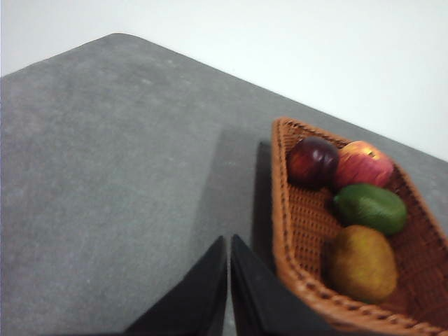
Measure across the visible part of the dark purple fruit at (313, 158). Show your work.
True size ≈ 6.3 cm
Edge pixels: (306, 187), (319, 137)
Size in the image = √((319 - 306)² + (187 - 137)²) = 52 px
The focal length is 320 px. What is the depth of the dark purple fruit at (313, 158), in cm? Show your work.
Distance = focal length × true size / size in the image = 320 × 6.3 / 52 = 38.8 cm
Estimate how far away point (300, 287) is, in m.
0.21
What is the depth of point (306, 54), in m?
0.67
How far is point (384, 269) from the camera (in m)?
0.26
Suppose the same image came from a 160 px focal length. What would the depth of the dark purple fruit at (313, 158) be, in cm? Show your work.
Distance = focal length × true size / size in the image = 160 × 6.3 / 52 = 19.4 cm
